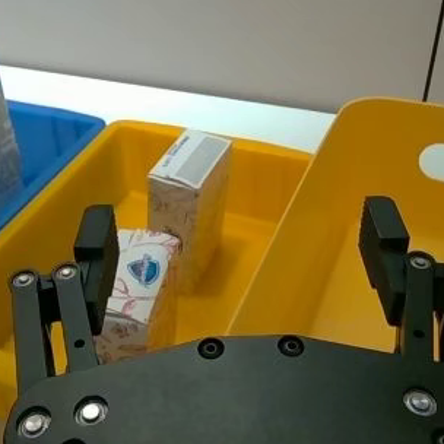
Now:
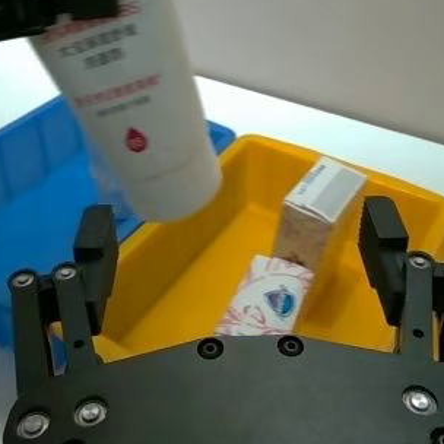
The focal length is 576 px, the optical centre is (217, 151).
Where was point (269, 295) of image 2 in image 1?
[132, 266]
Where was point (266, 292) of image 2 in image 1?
[129, 263]
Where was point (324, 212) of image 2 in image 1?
[189, 180]
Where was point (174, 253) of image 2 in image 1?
[50, 247]
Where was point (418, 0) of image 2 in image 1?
out of view
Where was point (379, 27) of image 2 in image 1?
[238, 2]
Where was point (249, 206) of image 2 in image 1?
[130, 190]
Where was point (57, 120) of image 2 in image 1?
out of view
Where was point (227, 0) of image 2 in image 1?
out of view
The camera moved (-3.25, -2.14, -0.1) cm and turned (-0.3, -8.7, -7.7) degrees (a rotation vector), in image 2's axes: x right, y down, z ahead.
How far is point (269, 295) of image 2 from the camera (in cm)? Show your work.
Same point in image 1: (132, 266)
Lens distortion: small
Corrected for the turn = (132, 266) rotated by (0.3, 8.7, 7.7) degrees = (206, 255)
Disparity in x = 206 - 269 = -63 px
Pixels from centre = 206 - 217 = -11 px
Depth = (focal length * move right - pixels from centre * move ahead) / disparity = (576 * (-3.25) - (-11) * (-0.1)) / (-63) = (-1872 - 1.1) / (-63) = -1873.1 / (-63) = 29.7 cm
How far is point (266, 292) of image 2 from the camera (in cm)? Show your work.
Same point in image 1: (129, 263)
Lens distortion: small
Corrected for the turn = (129, 263) rotated by (0.3, 8.7, 7.7) degrees = (203, 252)
Disparity in x = 203 - 266 = -63 px
Pixels from centre = 203 - 217 = -14 px
Depth = (focal length * move right - pixels from centre * move ahead) / disparity = (576 * (-3.25) - (-14) * (-0.1)) / (-63) = (-1872 - 1.4) / (-63) = -1873.4 / (-63) = 29.7 cm
